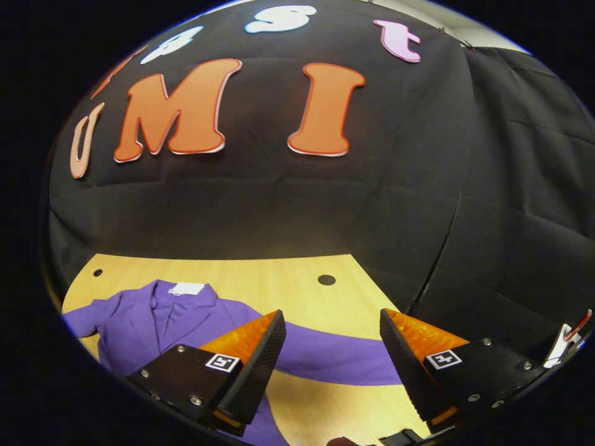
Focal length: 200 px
Question: Give me the range from the camera to the surface at (486,273). Roughly is fine.
Answer: 48 cm

Question: Is the camera closer to the surface at (408,327) than to the surface at (172,249)? Return a boolean.
Answer: true

Question: Between the surface at (456,262) and the surface at (408,327), what's the distance? Roughly is fine.
Answer: 74 cm

Question: Distance of the surface at (206,101) from the lens? Roughly is fine.
Answer: 34 cm

